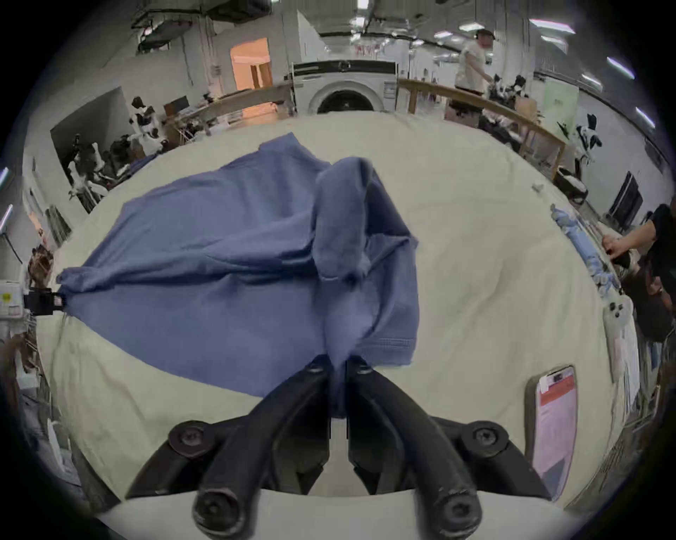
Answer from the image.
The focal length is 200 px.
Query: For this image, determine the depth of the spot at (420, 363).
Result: The spot at (420, 363) appears at a camera distance of 12.7 centimetres.
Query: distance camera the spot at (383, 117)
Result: The estimated depth of the spot at (383, 117) from the camera is 54.1 centimetres.
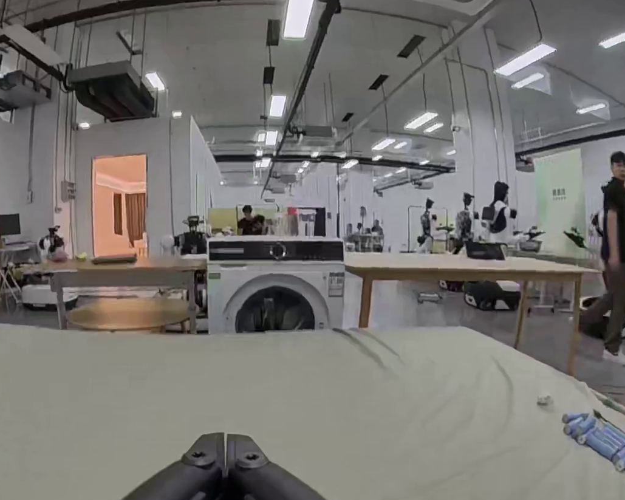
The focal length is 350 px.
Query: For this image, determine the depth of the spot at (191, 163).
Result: The spot at (191, 163) appears at a camera distance of 616.3 centimetres.
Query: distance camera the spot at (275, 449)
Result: The estimated depth of the spot at (275, 449) from the camera is 43.2 centimetres.
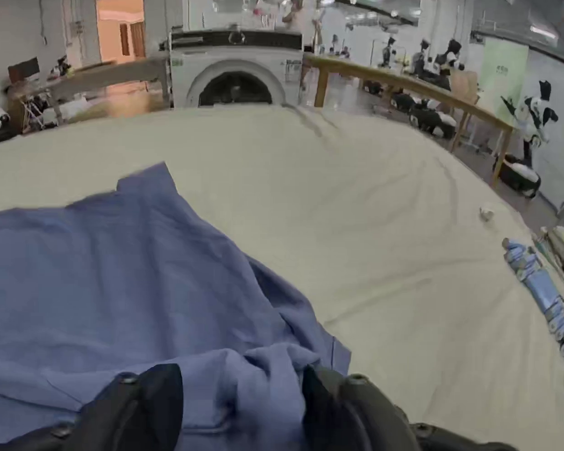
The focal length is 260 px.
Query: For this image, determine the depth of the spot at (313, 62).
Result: The spot at (313, 62) appears at a camera distance of 104.8 centimetres.
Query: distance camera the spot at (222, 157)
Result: The estimated depth of the spot at (222, 157) from the camera is 41.4 centimetres.
